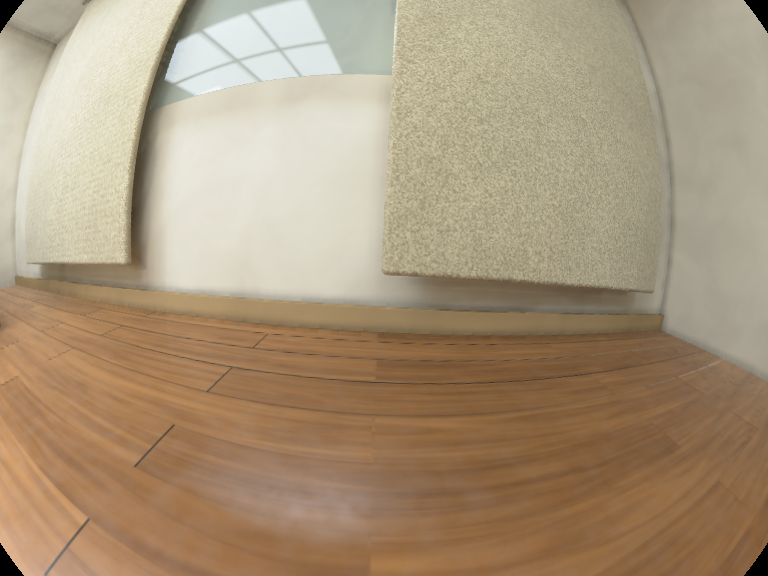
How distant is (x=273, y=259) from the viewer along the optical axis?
961 mm

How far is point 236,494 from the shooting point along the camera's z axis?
26.8 centimetres

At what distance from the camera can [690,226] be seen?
2.573 feet

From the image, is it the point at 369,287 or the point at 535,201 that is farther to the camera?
the point at 369,287

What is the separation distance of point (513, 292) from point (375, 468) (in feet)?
2.797

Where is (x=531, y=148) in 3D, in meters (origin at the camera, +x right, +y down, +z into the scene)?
(0.481, -0.455, 0.739)

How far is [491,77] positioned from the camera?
69.1cm

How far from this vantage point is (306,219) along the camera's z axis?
0.936 metres

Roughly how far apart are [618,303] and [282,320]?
150.8 cm

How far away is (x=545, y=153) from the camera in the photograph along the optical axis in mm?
741

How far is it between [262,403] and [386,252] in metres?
0.524

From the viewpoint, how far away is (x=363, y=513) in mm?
275

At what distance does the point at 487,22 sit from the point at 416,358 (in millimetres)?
1223

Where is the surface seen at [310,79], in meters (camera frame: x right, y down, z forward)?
(-0.281, -0.798, 0.829)

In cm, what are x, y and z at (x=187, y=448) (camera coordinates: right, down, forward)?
(-32.4, 26.5, 32.3)

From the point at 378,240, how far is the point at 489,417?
669 mm

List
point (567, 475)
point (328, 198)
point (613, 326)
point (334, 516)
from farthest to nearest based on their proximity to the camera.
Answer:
point (613, 326) → point (328, 198) → point (567, 475) → point (334, 516)

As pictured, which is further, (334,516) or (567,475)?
(567,475)

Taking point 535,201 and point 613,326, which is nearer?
point 535,201

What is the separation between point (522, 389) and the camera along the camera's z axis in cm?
59.5

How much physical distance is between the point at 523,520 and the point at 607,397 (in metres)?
0.468

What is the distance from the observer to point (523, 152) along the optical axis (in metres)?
0.742

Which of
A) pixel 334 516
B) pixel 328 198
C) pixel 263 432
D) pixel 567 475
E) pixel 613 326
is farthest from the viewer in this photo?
pixel 613 326
